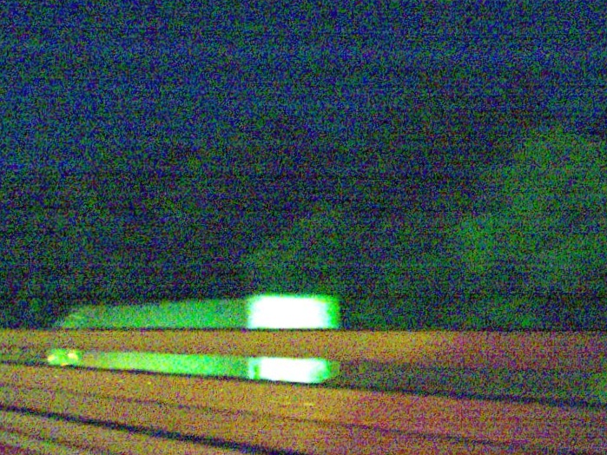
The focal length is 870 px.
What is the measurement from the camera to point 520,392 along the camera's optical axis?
3.58 m

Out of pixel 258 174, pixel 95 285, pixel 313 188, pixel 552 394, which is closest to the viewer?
pixel 552 394

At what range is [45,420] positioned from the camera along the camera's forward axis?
1057cm

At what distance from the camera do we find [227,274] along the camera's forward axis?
75.0 meters

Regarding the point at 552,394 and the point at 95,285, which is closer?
the point at 552,394

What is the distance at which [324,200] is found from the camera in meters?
61.9

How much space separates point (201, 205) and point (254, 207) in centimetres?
882

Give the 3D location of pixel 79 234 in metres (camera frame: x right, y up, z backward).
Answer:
(-19.19, -0.75, -83.59)

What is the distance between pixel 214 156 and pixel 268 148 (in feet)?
17.9

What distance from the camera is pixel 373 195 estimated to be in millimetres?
55806

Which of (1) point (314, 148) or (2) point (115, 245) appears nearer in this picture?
(1) point (314, 148)

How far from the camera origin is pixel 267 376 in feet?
17.0

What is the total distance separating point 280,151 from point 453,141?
18491mm

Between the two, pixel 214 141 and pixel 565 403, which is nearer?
pixel 565 403

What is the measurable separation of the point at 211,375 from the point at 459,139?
1976 inches

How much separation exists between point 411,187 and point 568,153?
20.7m

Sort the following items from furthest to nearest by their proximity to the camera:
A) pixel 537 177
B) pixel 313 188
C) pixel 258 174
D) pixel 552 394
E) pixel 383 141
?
pixel 313 188, pixel 258 174, pixel 383 141, pixel 537 177, pixel 552 394

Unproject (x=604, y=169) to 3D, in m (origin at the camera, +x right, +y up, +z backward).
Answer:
(12.95, 2.56, -36.24)

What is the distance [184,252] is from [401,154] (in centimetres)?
3094

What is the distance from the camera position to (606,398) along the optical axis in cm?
326

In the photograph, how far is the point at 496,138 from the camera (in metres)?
54.2

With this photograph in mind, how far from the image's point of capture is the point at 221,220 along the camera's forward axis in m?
74.8

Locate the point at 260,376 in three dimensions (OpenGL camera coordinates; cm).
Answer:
(-24, -84, -512)
